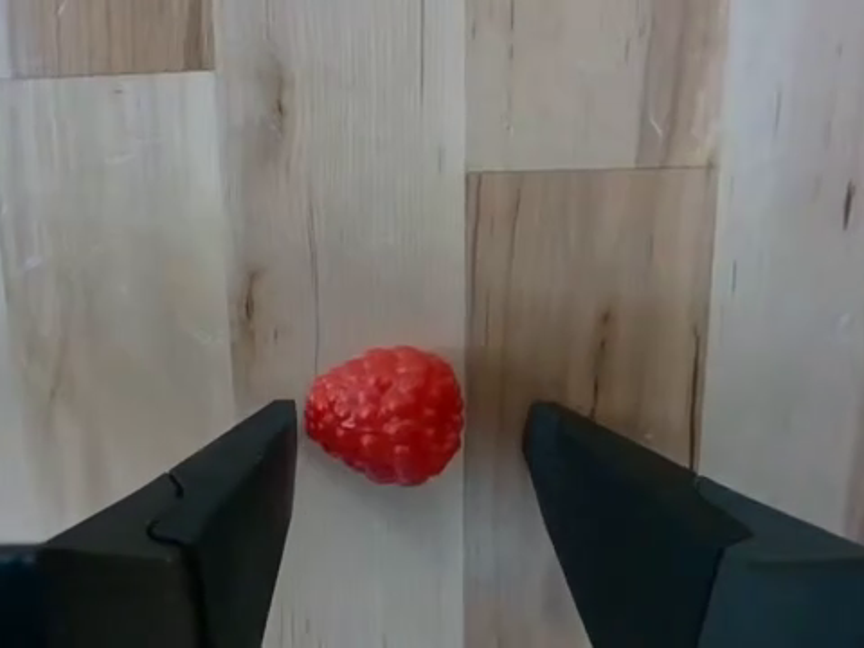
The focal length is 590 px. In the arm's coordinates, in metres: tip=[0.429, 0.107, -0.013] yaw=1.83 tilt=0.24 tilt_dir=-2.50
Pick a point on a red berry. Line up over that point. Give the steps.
Red berry: at (386, 402)
Going straight down, the gripper lands at: (425, 430)
Gap right in the picture ≈ -0.006 m
Gap up in the picture ≈ 0.009 m
Picture right, in the arm's axes = (cos(yaw), sin(yaw)) = (cos(1.83), sin(1.83)) = (-0.256, 0.967)
Picture up, in the arm's axes = (-sin(yaw), cos(yaw)) = (-0.967, -0.256)
Move = gap right × picture right + gap up × picture up = -0.006 × (-0.256, 0.967) + 0.009 × (-0.967, -0.256) = (-0.007, -0.008) m
New position = tip + move = (0.429, 0.107) + (-0.007, -0.008) = (0.422, 0.099) m
Distance to move = √((-0.007)² + (-0.008)²) = 0.011 m
Lined up to begin with (within 0.02 m)? 0.011 < 0.02, so yes
